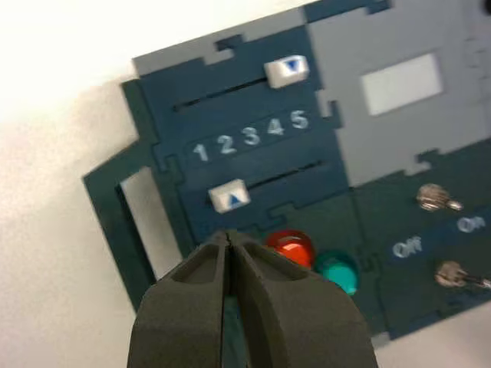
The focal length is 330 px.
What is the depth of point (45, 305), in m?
0.271
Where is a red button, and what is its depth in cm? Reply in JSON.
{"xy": [291, 248], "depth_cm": 19.0}
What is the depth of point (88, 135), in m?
0.261
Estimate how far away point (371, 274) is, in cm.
20.7
